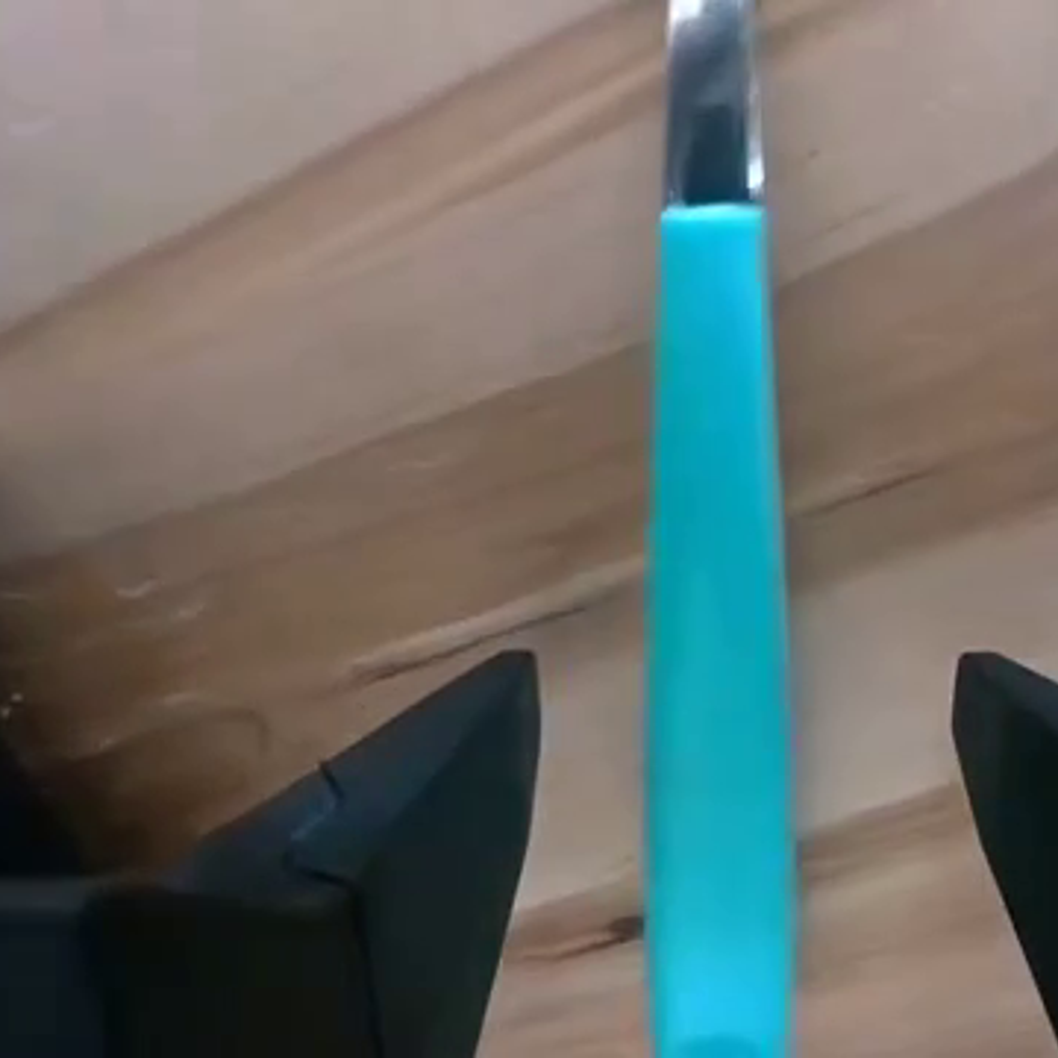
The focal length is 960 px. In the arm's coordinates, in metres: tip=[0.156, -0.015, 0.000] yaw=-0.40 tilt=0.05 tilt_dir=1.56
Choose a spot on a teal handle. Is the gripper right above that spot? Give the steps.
Teal handle: pixel (712, 442)
Spot straight below the gripper: (761, 702)
Error right in the picture ≈ -0.006 m
Error up in the picture ≈ 0.030 m
Picture right, in the arm's axes = (cos(yaw), sin(yaw)) = (cos(-0.40), sin(-0.40)) = (0.921, -0.389)
Picture up, in the arm's axes = (-sin(yaw), cos(yaw)) = (0.389, 0.921)
Move = error right × picture right + error up × picture up = -0.006 × (0.921, -0.389) + 0.030 × (0.389, 0.921) = (0.006, 0.030) m
Goal = tip + move = (0.156, -0.015) + (0.006, 0.030) = (0.162, 0.015) m
Length of the move = √(0.006² + 0.030²) = 0.031 m
Lined up (within 0.02 m)? 0.031 ≥ 0.02, so no
